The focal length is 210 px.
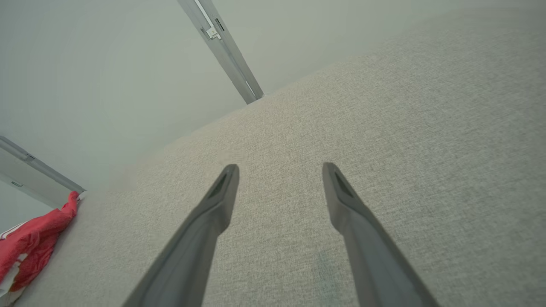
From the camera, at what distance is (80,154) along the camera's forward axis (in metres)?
0.88

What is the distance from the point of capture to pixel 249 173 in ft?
0.81

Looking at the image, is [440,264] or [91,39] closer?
[440,264]

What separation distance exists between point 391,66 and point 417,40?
0.07 metres

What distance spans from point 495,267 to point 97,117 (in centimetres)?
102.5

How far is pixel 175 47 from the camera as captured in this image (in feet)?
2.02

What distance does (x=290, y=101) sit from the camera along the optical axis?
33.1 cm

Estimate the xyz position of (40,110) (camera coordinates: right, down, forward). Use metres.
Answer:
(-0.848, -0.153, 0.727)

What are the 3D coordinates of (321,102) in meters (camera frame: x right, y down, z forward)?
(0.066, -0.067, 0.284)

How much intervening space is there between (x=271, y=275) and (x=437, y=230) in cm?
11.7

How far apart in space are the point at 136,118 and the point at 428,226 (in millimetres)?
890

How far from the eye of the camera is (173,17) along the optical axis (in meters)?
0.56

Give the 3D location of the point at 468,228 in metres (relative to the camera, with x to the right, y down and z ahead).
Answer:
(0.120, 0.047, 0.124)

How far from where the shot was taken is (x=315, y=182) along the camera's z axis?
0.20 m

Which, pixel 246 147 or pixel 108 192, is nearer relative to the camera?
pixel 246 147

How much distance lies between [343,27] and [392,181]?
0.59 meters

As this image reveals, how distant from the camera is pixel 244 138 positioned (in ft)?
1.01

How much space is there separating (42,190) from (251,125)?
3.961 feet

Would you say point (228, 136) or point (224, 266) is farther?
point (228, 136)

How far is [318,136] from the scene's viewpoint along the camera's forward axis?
0.775ft

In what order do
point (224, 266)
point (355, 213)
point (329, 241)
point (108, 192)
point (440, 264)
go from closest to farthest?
point (355, 213) < point (440, 264) < point (329, 241) < point (224, 266) < point (108, 192)

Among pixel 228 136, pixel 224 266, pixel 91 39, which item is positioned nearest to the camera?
pixel 224 266

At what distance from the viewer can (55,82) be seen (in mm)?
662
